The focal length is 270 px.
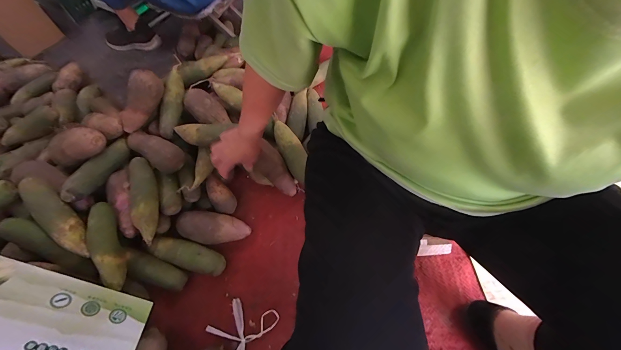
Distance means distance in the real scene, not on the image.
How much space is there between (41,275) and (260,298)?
39.5cm

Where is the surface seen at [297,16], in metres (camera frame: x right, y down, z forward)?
(-0.010, -0.116, 0.198)

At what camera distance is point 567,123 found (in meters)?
0.181

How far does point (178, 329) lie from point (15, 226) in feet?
1.311

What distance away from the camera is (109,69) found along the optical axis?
3.473 ft

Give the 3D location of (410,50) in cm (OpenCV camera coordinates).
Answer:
(7.0, -8.6, 18.9)

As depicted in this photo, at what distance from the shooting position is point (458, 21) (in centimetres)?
15.5

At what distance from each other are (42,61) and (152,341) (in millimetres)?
1231

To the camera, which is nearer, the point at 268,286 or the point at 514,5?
the point at 514,5

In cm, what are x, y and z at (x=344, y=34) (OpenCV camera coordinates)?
(2.6, -10.7, 20.6)

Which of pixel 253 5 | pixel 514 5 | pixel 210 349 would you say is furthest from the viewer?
pixel 210 349

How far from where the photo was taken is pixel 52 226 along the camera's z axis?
0.574m

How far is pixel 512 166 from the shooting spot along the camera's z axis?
219 mm

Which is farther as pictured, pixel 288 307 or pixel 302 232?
pixel 302 232

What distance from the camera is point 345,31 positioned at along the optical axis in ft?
0.667

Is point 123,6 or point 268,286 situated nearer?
point 268,286

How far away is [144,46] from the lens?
3.771ft

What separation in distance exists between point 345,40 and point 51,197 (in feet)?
2.362

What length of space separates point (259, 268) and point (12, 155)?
27.87 inches

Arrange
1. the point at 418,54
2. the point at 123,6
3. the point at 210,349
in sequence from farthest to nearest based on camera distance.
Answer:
1. the point at 123,6
2. the point at 210,349
3. the point at 418,54

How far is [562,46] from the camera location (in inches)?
5.78

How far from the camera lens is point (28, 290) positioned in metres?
0.440

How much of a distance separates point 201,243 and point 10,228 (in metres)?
0.374
